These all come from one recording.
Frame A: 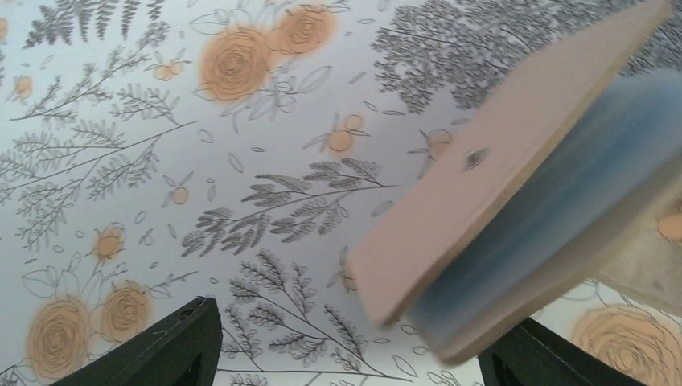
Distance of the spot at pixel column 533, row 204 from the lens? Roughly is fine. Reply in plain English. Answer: Close to 0.09m.
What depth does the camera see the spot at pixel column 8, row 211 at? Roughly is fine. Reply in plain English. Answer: Maybe 0.21m.
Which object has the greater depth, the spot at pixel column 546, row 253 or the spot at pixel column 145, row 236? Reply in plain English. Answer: It's the spot at pixel column 145, row 236.
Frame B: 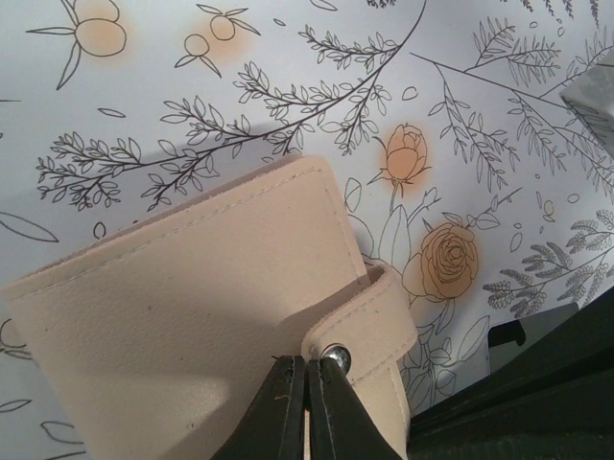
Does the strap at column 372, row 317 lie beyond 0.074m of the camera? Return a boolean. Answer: true
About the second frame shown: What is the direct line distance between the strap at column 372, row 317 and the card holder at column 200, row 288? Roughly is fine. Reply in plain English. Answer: Around 0.04m, point to point.
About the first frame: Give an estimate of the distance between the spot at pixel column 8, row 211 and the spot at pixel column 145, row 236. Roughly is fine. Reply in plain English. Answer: My estimate is 0.10m.
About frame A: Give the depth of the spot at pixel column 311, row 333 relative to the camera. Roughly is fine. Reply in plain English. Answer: The spot at pixel column 311, row 333 sits about 0.15m away.
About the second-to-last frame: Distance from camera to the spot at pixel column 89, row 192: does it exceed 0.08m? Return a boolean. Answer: true
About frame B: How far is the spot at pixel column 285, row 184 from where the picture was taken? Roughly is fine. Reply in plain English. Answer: The camera is 0.10m from the spot at pixel column 285, row 184.
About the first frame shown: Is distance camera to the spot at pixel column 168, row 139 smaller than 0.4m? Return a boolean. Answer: true
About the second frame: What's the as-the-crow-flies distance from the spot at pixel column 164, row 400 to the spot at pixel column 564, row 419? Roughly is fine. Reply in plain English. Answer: The distance is about 0.09m.
